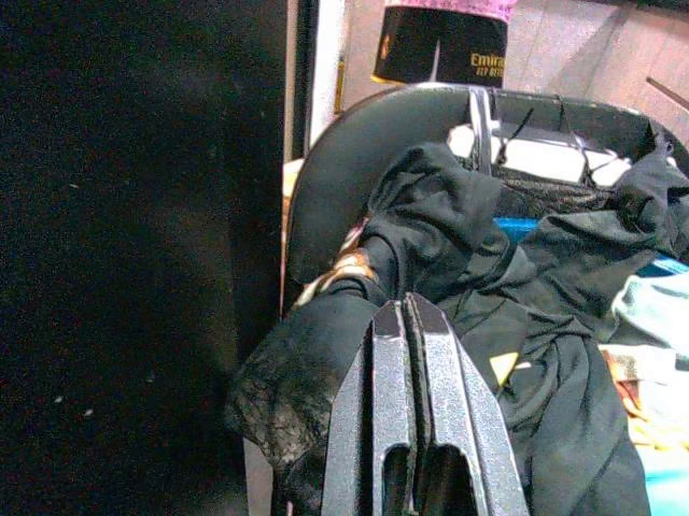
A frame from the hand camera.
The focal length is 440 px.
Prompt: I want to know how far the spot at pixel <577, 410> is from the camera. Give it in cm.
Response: 25.5 cm

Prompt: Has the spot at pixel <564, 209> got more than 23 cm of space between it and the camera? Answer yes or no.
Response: yes

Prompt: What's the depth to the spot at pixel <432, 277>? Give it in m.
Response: 0.290 m

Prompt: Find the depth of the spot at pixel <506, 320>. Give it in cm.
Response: 29.3 cm

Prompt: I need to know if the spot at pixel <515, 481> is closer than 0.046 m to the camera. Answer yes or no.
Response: no

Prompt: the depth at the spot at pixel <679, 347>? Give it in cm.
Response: 28.5 cm

